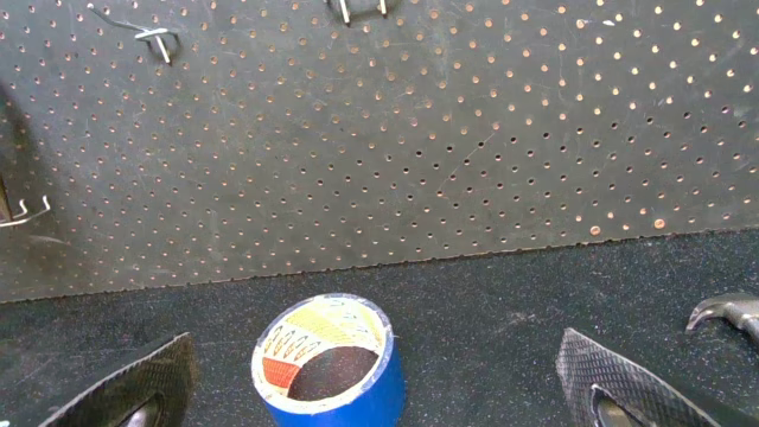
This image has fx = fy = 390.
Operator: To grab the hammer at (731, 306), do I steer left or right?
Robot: right
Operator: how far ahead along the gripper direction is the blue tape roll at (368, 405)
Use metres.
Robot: 0.064 m
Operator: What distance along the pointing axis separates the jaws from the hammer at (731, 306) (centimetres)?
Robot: 12.0 cm
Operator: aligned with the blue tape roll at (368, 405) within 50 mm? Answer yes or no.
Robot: no
